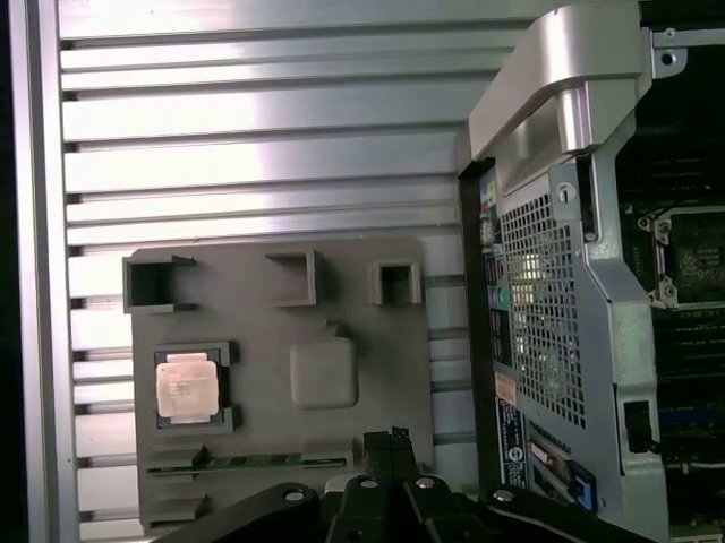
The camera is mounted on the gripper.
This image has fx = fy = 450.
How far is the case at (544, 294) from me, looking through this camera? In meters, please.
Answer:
Looks like 0.232 m.
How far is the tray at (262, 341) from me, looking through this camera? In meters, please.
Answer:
Looks like 0.332 m.
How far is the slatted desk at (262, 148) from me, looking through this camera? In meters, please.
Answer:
Looks like 0.343 m.
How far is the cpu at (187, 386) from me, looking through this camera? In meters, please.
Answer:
Looks like 0.315 m.
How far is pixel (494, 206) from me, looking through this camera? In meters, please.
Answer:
Looks like 0.299 m.
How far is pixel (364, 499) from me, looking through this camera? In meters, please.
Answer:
Looks like 0.102 m.
